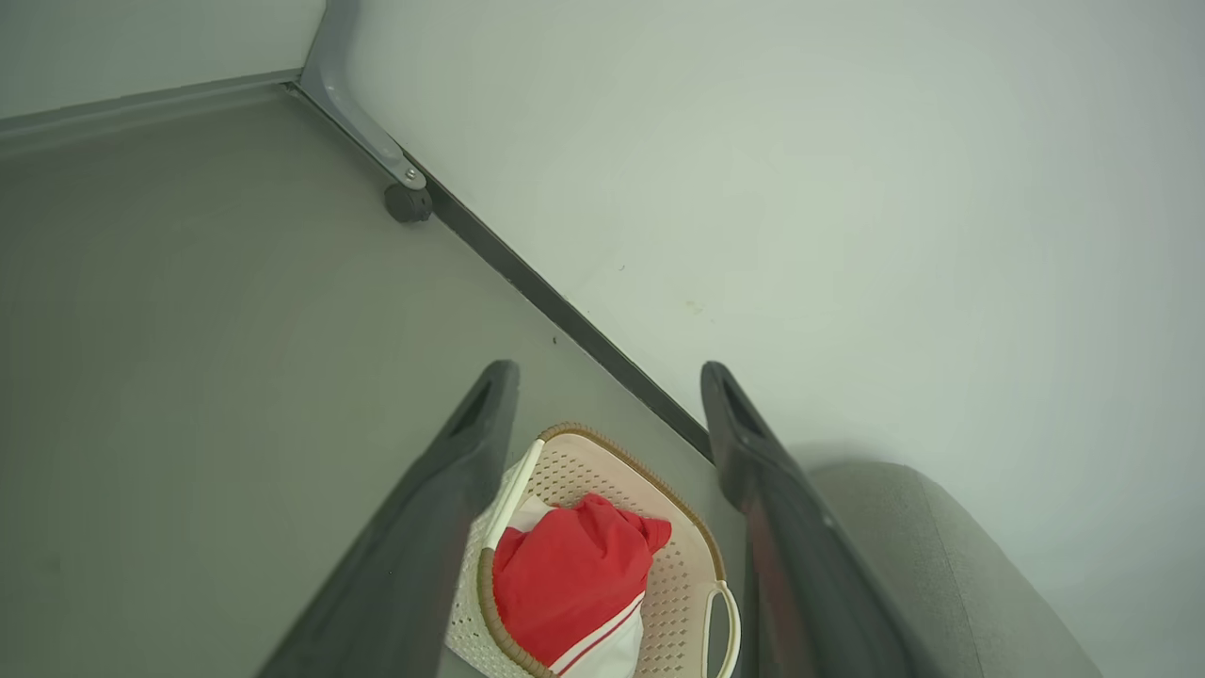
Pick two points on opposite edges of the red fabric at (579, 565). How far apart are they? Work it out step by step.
True size ≈ 12.5 cm
Edge pixels: (543, 518), (616, 614)
Size in the image = √((616 - 543)² + (614 - 518)²) = 121 px
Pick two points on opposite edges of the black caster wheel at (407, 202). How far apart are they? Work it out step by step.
True size ≈ 6.5 cm
Edge pixels: (385, 202), (431, 202)
Size in the image = 431 - 385 = 46 px
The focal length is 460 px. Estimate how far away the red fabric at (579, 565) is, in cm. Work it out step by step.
Distance from the camera = focal length × true size / size in the image = 460 × 12.5 / 121 = 47.5 cm
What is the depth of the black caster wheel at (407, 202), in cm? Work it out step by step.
Distance from the camera = focal length × true size / size in the image = 460 × 6.5 / 46 = 65.0 cm
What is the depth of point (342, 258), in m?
0.569
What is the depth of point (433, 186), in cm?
68.9
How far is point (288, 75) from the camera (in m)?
0.568
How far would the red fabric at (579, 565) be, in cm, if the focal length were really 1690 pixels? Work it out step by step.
Distance from the camera = focal length × true size / size in the image = 1690 × 12.5 / 121 = 174.6 cm
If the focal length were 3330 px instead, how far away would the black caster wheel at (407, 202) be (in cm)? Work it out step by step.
Distance from the camera = focal length × true size / size in the image = 3330 × 6.5 / 46 = 470.5 cm
